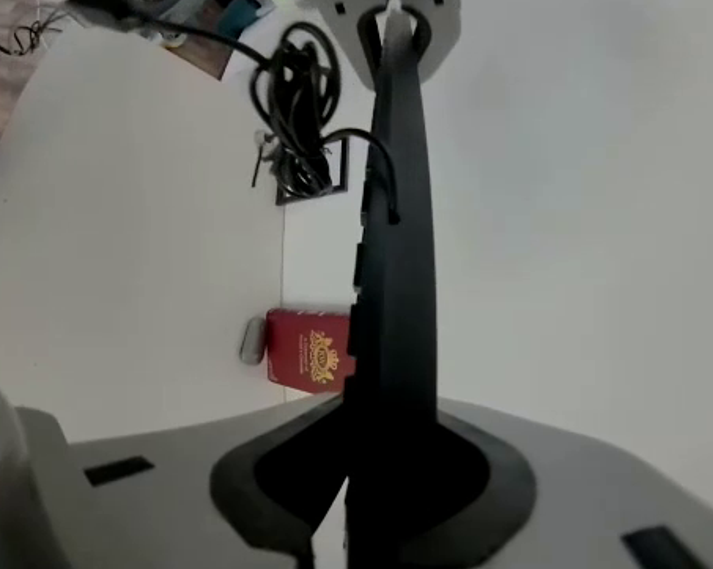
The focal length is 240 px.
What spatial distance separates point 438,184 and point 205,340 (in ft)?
1.764

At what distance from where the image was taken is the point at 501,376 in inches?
13.27

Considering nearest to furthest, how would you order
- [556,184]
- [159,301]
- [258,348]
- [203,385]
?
[556,184] → [159,301] → [203,385] → [258,348]

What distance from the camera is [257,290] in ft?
1.789

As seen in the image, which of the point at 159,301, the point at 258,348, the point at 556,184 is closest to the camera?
the point at 556,184

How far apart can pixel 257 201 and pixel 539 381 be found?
67.5 cm

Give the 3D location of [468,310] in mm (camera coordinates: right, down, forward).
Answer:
(186, 44, 369)

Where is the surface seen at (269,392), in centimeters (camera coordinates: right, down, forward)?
(-22.6, 27.7, 57.4)

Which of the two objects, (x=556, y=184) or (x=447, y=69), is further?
(x=447, y=69)

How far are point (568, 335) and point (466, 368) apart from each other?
0.177 meters

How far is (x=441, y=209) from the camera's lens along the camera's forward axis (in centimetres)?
39.6

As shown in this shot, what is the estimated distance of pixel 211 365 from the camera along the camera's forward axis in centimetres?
44.2

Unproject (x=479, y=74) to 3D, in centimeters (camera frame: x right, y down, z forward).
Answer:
(24.4, -43.6, 35.2)

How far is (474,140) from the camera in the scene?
365mm

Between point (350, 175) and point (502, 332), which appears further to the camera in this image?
point (350, 175)

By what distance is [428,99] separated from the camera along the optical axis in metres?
0.407

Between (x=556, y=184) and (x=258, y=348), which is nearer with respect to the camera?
(x=556, y=184)

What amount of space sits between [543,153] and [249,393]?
783 mm

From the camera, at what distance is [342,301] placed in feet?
1.614

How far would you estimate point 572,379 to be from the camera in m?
0.278

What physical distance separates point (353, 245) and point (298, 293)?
177 mm

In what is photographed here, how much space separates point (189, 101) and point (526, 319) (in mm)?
732

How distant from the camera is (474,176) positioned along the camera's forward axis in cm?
36.6
